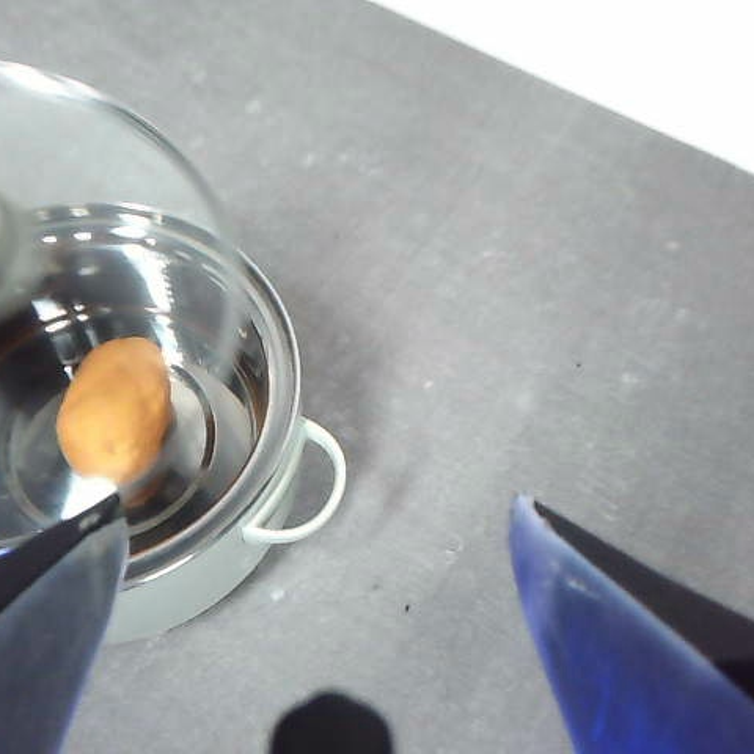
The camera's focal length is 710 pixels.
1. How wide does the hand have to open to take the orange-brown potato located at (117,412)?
64 millimeters
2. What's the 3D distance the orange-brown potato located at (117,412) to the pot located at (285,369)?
100 millimeters
